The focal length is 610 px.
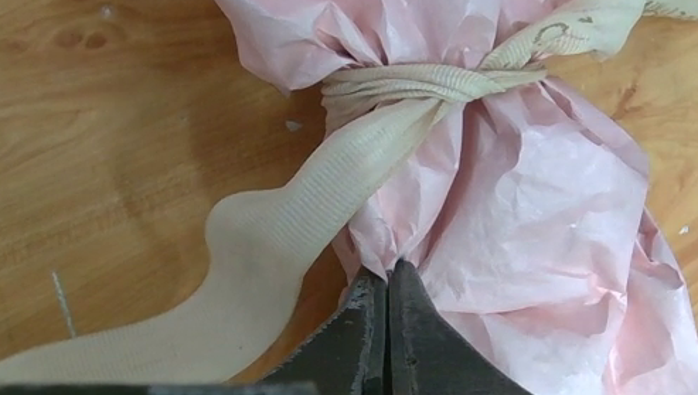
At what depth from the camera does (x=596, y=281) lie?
14.7 cm

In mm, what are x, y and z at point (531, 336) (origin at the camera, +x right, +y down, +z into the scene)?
(45, 34, 146)

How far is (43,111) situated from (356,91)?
68mm

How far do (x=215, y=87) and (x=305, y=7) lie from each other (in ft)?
0.163

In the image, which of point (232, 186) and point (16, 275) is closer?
point (16, 275)

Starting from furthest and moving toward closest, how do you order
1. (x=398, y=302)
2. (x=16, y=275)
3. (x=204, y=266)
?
(x=204, y=266), (x=16, y=275), (x=398, y=302)

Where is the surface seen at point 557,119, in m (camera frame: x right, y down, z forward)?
(0.046, -0.017, 0.132)

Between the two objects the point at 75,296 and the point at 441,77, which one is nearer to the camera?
the point at 441,77

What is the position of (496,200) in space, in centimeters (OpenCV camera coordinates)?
(3.2, 0.1, 13.0)

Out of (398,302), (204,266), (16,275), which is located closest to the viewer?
(398,302)

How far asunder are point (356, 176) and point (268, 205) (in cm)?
1.8

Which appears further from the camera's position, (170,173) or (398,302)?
(170,173)

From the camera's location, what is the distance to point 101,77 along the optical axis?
14.1cm

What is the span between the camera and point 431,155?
0.125 m

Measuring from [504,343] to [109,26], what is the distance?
0.383 feet

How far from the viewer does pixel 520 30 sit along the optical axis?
5.06 inches

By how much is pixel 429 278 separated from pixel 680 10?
0.185 meters

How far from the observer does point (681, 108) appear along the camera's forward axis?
0.254m

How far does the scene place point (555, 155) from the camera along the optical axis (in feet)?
0.429

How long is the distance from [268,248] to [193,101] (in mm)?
49

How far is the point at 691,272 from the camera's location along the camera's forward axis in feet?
0.878

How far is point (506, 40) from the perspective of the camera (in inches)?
4.97

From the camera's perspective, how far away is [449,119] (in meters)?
0.124
